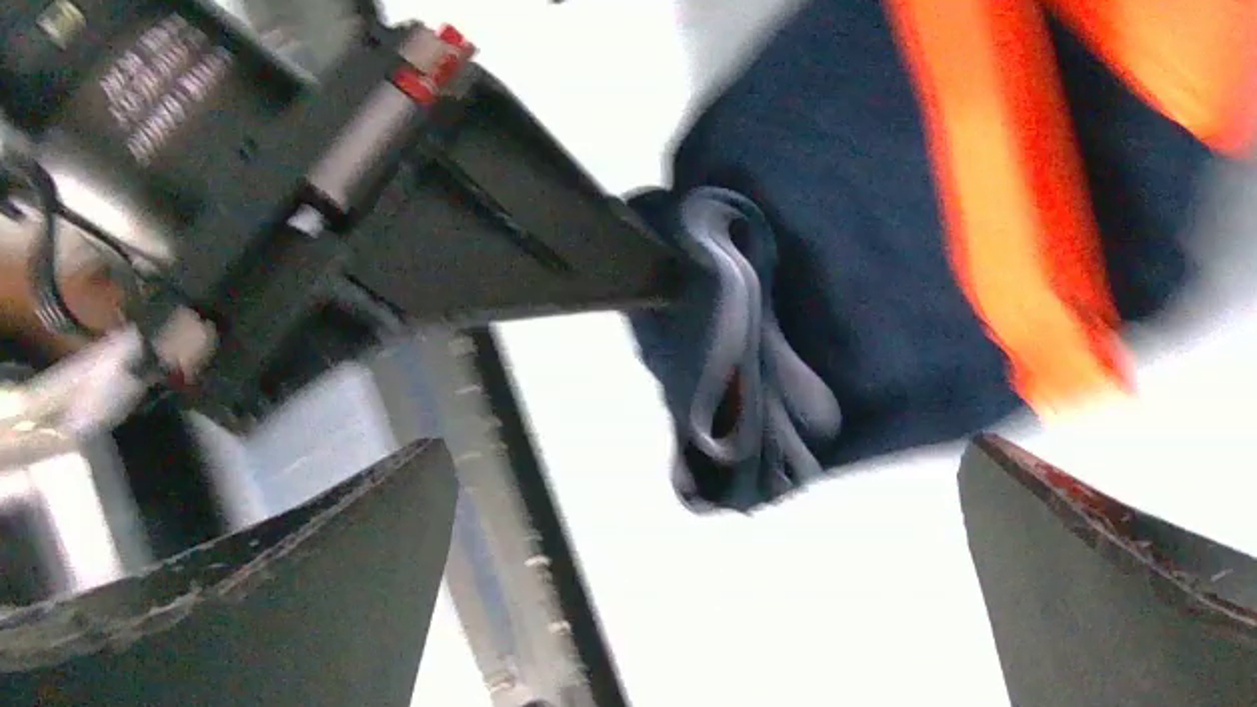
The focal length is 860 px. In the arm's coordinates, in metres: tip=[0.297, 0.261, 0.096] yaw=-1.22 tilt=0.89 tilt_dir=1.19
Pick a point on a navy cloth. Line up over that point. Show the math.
Navy cloth: at (807, 145)
Where the gripper would land: (916, 353)
Error right in the image ≈ -0.034 m
Error up in the image ≈ 0.044 m
Image right, in the arm's axes = (cos(yaw), sin(yaw)) = (cos(-1.22), sin(-1.22)) = (0.344, -0.939)
Image up, in the arm's axes = (-sin(yaw), cos(yaw)) = (0.939, 0.344)
Move = error right · image right + error up · image up = -0.034 · (0.344, -0.939) + 0.044 · (0.939, 0.344) = (0.030, 0.047) m
Target = tip + move = (0.297, 0.261) + (0.030, 0.047) = (0.327, 0.308) m
Distance to move = √(0.030² + 0.047²) = 0.056 m
Lined up before moving (within 0.02 m)? 0.056 ≥ 0.02, so no
